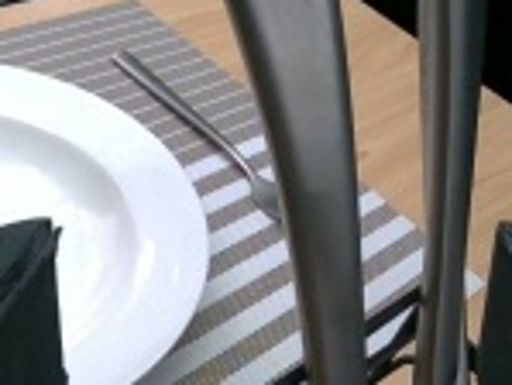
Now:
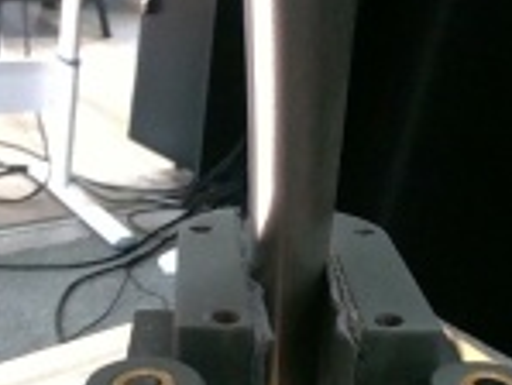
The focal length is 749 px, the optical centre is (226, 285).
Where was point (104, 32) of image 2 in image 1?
out of view
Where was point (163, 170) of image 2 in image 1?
out of view
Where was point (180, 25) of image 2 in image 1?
out of view
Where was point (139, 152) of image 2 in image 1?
out of view
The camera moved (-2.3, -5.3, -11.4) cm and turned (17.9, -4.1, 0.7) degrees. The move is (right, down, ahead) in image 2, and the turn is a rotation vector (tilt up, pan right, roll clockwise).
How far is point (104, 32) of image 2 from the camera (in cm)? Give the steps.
Same point in image 1: out of view, so can't triangulate
Depth by eye ≈ 415.7 cm
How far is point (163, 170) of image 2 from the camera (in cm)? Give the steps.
Same point in image 1: out of view, so can't triangulate
Depth by eye ≈ 265.5 cm
